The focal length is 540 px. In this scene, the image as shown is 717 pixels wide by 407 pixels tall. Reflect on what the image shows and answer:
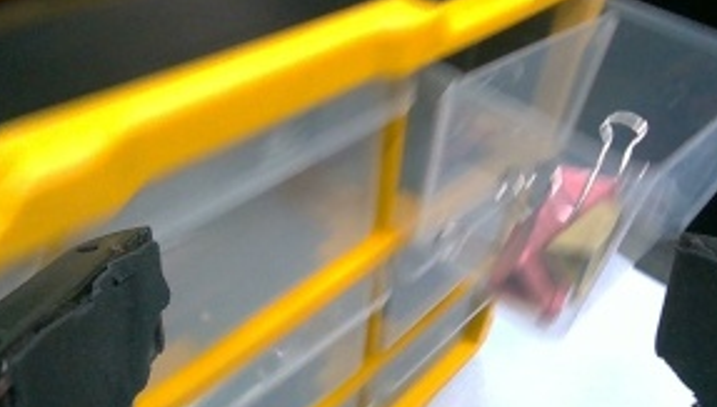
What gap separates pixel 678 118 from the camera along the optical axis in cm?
24.1

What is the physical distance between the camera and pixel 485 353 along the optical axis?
0.440m

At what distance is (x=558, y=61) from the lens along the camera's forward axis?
23.0 cm

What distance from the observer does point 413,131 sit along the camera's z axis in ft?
0.660

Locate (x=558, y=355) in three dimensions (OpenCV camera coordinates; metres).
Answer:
(0.166, 0.127, 0.443)

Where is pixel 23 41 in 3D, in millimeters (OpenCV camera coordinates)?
(-86, -42, 141)

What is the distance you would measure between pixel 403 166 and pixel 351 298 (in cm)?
6.2

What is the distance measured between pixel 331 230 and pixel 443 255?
49 millimetres

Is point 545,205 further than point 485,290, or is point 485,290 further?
point 485,290

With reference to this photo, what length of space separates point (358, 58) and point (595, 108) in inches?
6.38

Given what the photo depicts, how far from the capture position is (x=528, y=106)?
9.09 inches

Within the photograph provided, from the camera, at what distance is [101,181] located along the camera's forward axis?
11.1cm

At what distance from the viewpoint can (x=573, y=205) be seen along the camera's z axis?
16.8 centimetres

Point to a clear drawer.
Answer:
(630,123)

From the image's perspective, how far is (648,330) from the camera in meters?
0.469

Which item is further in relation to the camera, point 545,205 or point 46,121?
point 545,205

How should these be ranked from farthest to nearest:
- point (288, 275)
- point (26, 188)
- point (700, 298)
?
point (288, 275) > point (26, 188) > point (700, 298)

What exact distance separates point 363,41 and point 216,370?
12.0 centimetres
